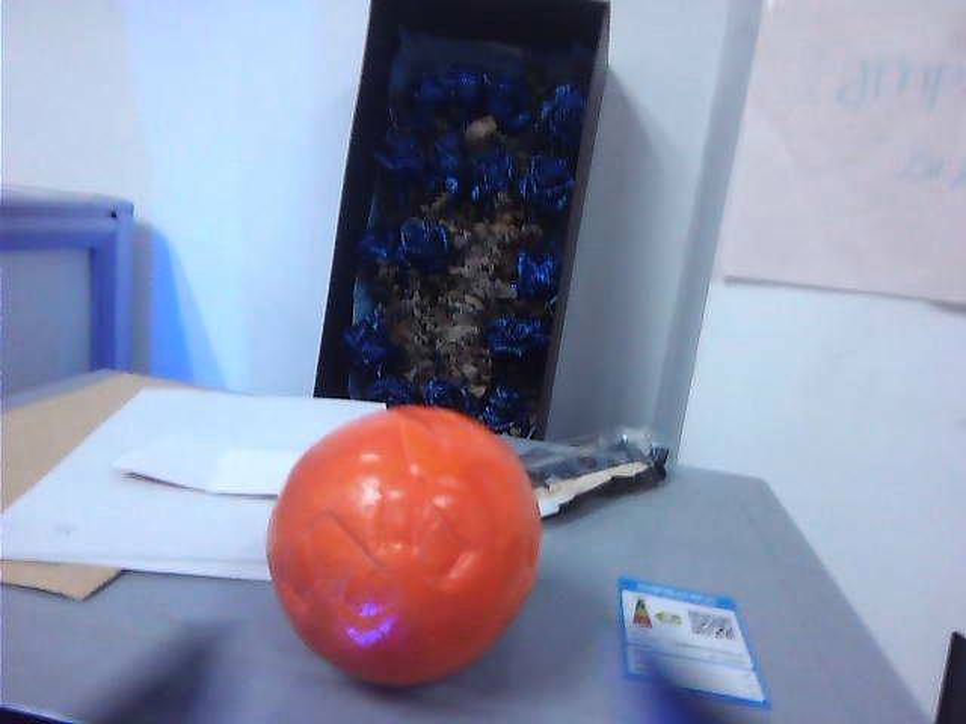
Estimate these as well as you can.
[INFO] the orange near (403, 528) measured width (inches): 2.9
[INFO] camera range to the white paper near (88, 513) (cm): 26.4
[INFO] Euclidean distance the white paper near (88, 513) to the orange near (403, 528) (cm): 16.4
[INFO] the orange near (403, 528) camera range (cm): 16.8
